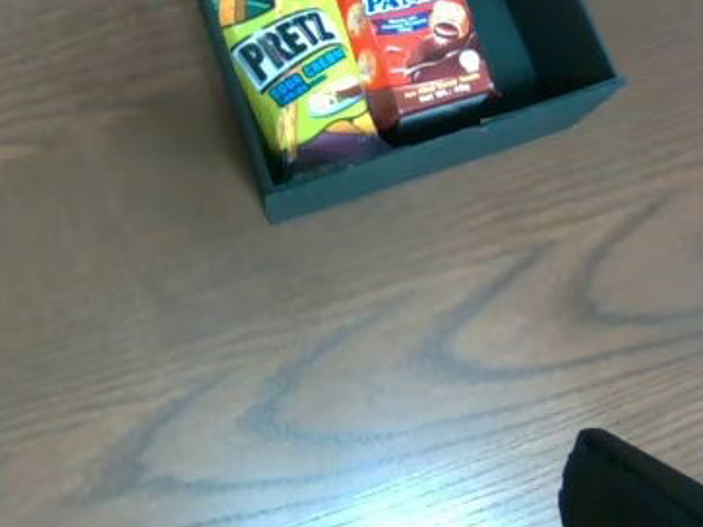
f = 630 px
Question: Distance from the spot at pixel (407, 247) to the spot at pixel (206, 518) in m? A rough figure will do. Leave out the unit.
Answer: 0.21

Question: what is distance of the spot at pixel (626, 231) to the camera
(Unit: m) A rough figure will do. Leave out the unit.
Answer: 0.42

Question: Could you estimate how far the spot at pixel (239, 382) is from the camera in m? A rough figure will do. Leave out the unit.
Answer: 0.39

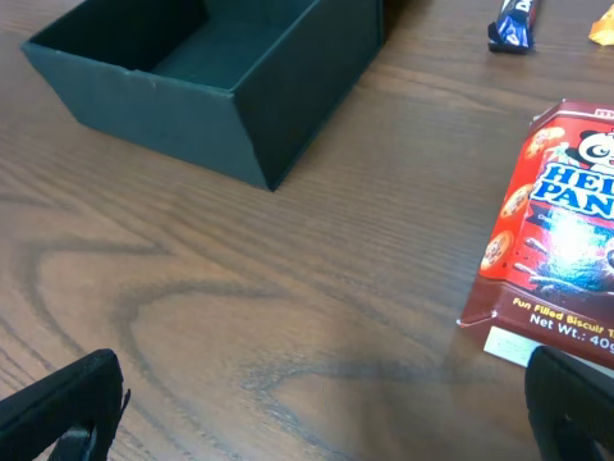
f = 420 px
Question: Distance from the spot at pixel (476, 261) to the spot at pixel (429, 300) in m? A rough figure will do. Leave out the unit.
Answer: 0.03

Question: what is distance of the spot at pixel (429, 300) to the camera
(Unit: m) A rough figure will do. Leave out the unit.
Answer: 0.21

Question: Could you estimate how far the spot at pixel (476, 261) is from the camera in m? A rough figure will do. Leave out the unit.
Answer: 0.22

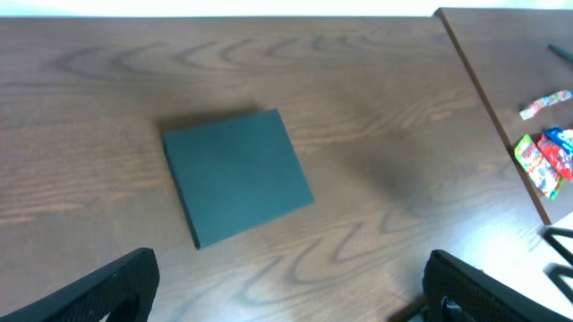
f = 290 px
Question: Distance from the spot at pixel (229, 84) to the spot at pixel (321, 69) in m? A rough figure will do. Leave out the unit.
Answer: 0.24

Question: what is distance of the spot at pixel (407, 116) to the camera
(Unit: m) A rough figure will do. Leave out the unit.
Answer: 0.78

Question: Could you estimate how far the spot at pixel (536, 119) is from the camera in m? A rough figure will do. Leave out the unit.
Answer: 1.02

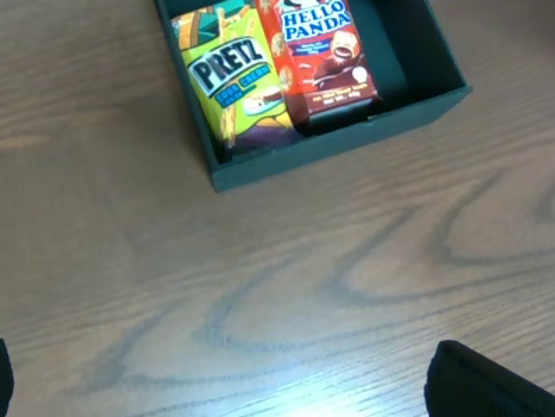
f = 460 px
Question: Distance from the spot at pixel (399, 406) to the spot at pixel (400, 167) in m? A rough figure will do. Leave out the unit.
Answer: 0.20

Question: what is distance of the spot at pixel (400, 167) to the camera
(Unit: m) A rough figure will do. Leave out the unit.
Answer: 0.42

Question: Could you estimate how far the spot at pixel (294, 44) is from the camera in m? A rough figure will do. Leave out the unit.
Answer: 0.38

